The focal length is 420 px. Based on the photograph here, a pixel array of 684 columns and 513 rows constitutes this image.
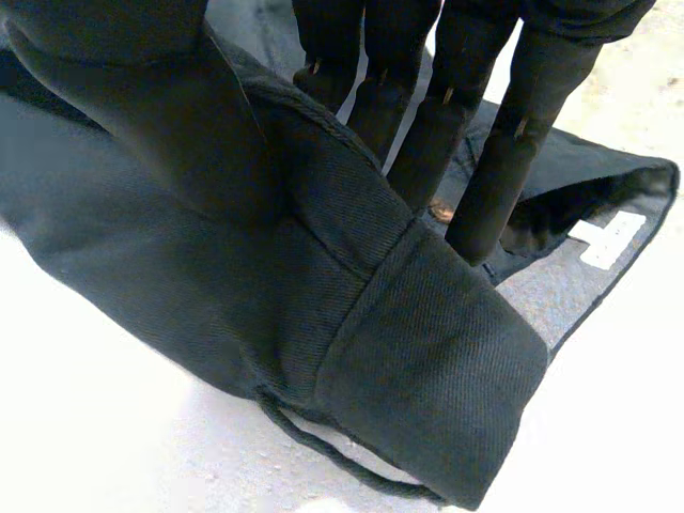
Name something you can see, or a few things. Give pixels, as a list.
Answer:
- white label (611, 237)
- thin cord (322, 450)

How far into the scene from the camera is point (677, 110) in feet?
1.651

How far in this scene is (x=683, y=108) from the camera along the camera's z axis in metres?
0.499

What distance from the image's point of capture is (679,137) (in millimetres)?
504

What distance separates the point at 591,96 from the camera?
1.852ft

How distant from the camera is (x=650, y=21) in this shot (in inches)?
19.99
